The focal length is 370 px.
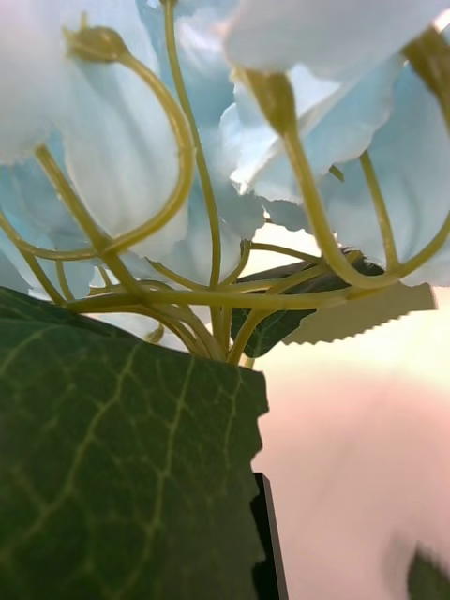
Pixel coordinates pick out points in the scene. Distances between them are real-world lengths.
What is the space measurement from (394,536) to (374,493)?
2.3 cm

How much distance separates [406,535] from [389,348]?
0.338ft

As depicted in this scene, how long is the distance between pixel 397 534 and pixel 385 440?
50 mm

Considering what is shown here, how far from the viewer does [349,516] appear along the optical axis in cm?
21.3

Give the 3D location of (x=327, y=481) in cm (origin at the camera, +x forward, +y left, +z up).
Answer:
(22.2, -6.5, -10.9)

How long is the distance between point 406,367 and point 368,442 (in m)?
0.05

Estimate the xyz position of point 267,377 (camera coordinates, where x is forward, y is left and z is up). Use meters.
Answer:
(0.249, -0.032, -0.051)

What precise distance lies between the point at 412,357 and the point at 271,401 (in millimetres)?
90

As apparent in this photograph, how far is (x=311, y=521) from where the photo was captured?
221 millimetres

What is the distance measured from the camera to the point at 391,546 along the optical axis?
0.20 meters

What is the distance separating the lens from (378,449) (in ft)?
0.70

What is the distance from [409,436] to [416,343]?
53 millimetres

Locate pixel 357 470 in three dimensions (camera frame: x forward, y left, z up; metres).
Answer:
(0.216, -0.081, -0.100)

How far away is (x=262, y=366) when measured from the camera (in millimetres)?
252

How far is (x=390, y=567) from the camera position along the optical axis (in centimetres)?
20.1

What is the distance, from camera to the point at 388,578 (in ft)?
0.66

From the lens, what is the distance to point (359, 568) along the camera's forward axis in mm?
206

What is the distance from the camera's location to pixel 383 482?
0.21 m
